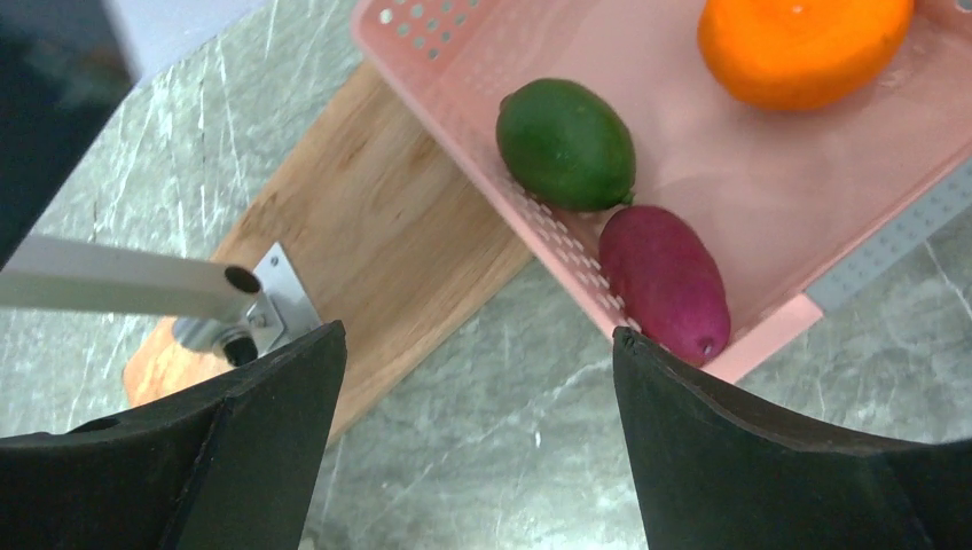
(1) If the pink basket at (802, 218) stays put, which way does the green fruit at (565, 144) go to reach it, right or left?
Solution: Right
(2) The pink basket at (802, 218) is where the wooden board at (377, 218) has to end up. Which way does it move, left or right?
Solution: Right
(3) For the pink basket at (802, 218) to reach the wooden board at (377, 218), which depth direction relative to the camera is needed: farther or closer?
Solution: Farther
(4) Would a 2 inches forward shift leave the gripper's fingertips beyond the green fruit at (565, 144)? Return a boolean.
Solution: False
